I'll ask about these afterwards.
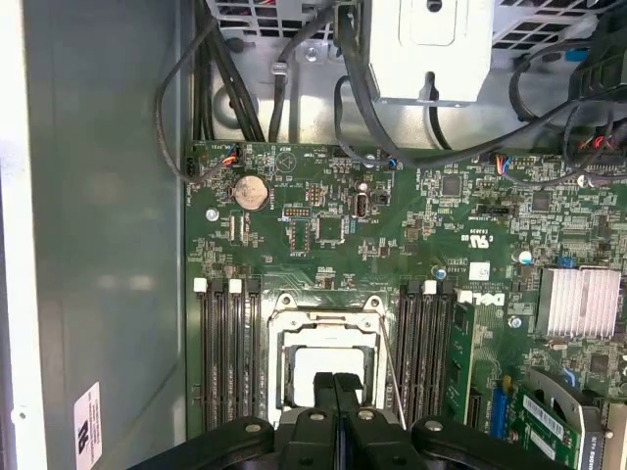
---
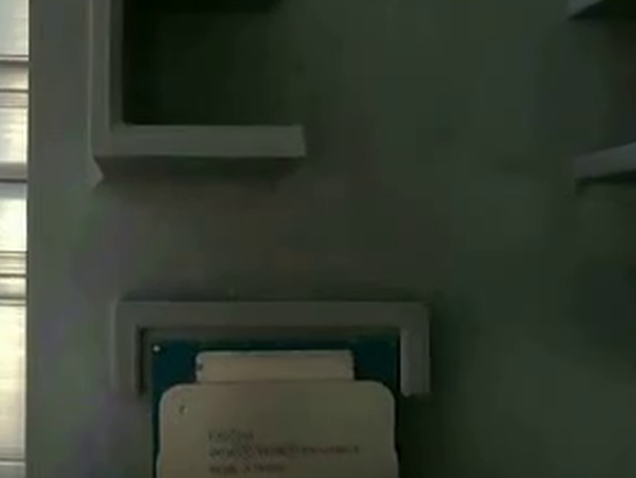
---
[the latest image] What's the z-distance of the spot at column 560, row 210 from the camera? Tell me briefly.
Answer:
Maybe 18.3 centimetres.
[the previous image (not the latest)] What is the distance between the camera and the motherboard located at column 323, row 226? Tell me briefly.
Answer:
It's about 24.3 centimetres away.
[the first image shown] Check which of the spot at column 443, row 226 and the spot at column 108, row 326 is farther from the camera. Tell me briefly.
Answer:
The spot at column 443, row 226, I'd say.
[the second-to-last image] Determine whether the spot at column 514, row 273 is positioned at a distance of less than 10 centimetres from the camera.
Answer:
No.
